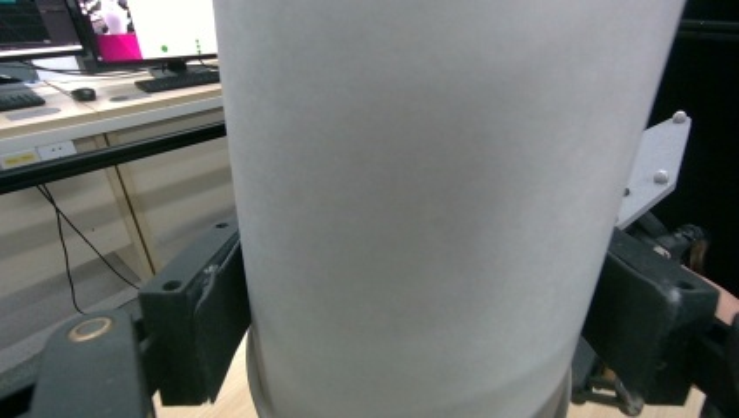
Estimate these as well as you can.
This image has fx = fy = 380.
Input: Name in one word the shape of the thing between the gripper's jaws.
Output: Cylinder
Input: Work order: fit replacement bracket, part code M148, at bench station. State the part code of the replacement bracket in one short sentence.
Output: The part code is M148.
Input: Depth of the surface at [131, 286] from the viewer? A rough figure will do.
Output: ~1.5 m
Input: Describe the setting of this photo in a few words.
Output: An office or lab with computer desks
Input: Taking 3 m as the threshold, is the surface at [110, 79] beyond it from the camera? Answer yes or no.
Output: no
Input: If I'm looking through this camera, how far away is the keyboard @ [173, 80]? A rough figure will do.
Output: ~1.5 m
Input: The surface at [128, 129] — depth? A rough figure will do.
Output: ~1.2 m
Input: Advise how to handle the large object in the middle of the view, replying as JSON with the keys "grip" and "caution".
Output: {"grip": "hold evenly from both sides", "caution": "avoid squeezing too hard"}
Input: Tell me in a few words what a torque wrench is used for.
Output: Tightening fasteners to a set torque
